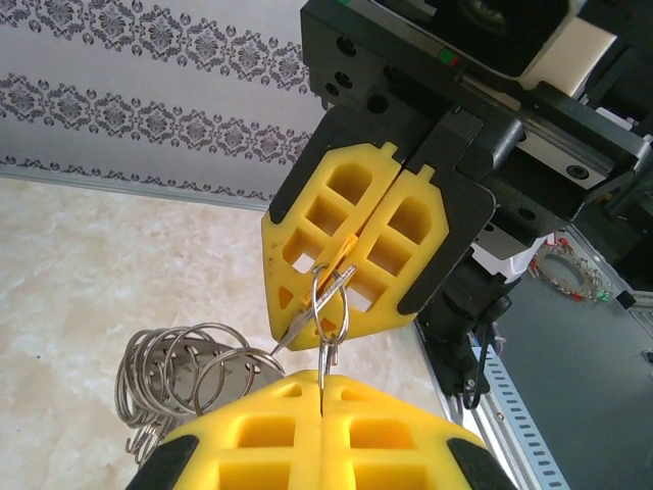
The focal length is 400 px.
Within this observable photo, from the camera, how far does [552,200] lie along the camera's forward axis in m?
0.125

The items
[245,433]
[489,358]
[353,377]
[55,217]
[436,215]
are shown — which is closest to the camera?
[245,433]

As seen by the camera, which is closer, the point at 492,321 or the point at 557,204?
the point at 557,204

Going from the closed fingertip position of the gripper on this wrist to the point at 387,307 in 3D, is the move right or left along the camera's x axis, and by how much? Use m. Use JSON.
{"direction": "right", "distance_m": 0.018}

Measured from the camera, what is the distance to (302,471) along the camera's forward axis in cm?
5.6

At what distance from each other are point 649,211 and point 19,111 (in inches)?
154.31

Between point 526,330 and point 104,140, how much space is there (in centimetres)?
73.9

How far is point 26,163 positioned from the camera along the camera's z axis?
630 millimetres

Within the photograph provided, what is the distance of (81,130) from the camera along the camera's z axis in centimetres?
61.0

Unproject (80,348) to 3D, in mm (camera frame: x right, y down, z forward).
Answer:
(-246, 103, 409)

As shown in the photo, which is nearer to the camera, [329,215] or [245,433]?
[245,433]

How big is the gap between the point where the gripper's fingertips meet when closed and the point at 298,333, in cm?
2.6

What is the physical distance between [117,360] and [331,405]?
0.407m

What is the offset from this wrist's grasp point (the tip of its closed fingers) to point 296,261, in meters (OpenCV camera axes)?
(-0.008, -0.030, 0.028)

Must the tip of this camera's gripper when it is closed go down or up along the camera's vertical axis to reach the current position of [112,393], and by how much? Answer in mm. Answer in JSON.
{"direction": "down", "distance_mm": 108}

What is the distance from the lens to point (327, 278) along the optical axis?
0.113 metres

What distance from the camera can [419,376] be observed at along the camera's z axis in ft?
1.691

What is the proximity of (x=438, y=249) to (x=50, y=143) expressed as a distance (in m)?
0.698

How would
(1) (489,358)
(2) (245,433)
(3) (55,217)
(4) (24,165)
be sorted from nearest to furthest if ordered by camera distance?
(2) (245,433), (3) (55,217), (1) (489,358), (4) (24,165)

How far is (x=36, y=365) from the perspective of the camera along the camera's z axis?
385mm

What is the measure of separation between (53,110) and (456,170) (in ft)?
2.189

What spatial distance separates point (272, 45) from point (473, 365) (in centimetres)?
52.9

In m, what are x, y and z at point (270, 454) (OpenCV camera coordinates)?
(-0.007, 0.031, 0.060)

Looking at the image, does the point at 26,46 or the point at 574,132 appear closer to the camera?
the point at 574,132

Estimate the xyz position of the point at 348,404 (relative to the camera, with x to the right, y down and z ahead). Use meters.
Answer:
(0.005, 0.029, 0.075)

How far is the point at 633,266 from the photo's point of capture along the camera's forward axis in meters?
2.547

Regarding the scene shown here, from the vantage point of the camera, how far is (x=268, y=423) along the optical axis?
72mm
